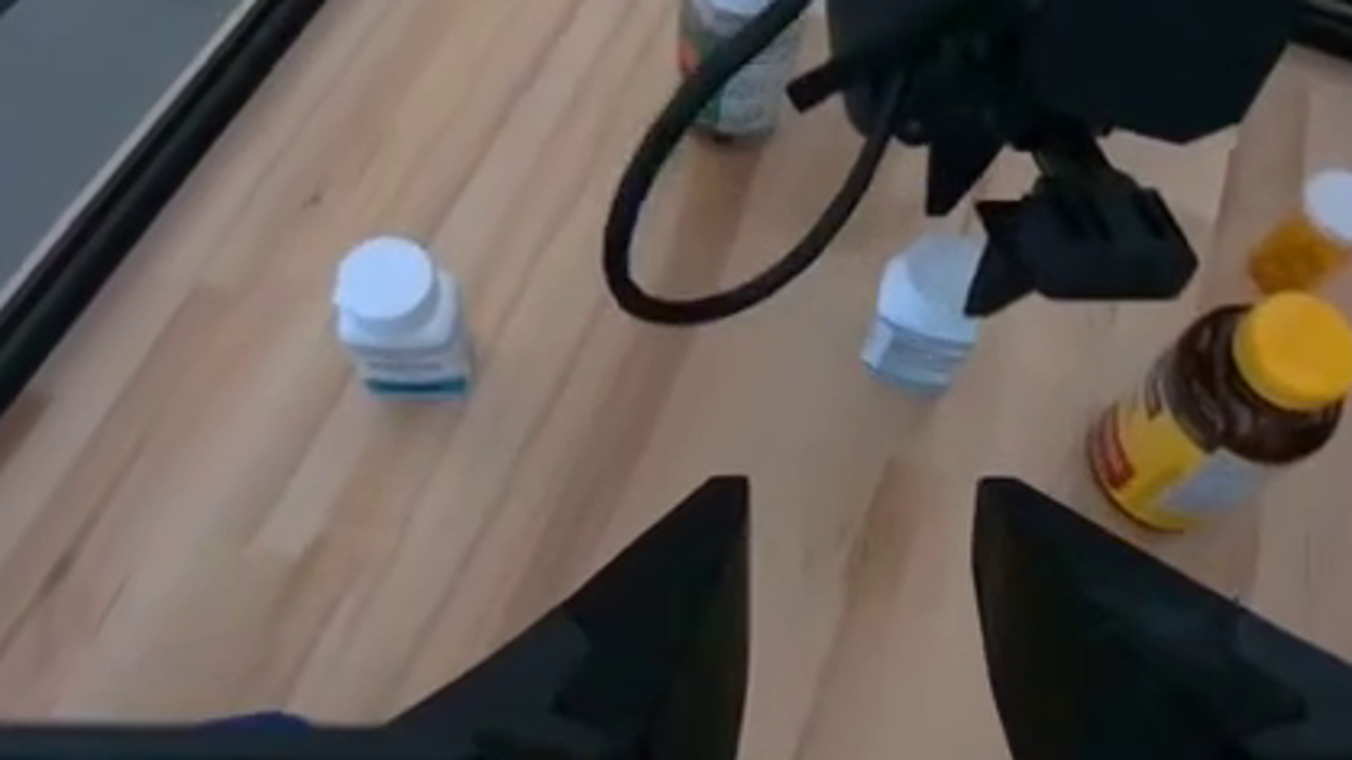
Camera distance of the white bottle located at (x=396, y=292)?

about 0.430 m

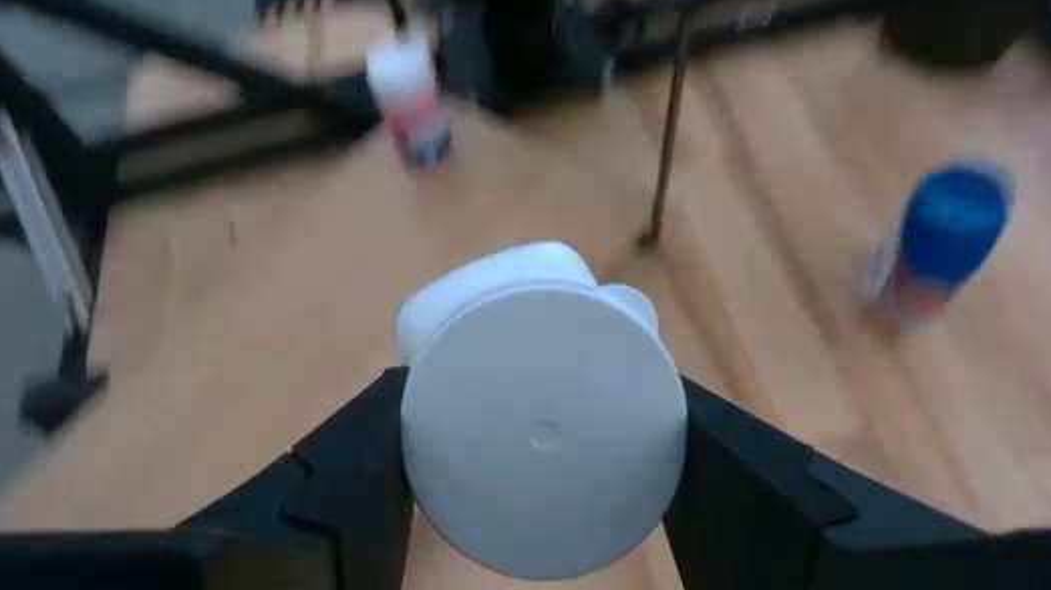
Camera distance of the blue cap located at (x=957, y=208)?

about 0.309 m

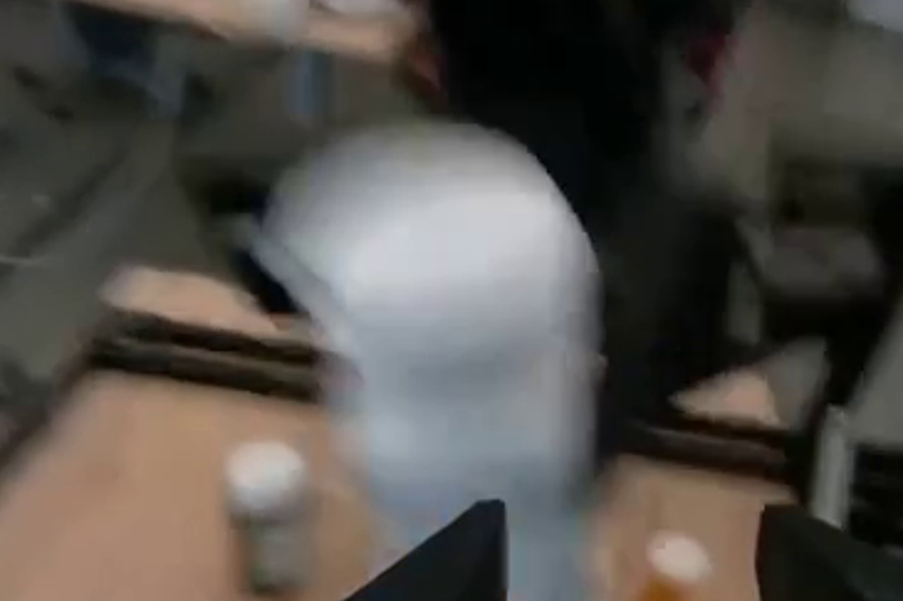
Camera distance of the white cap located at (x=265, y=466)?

about 0.585 m

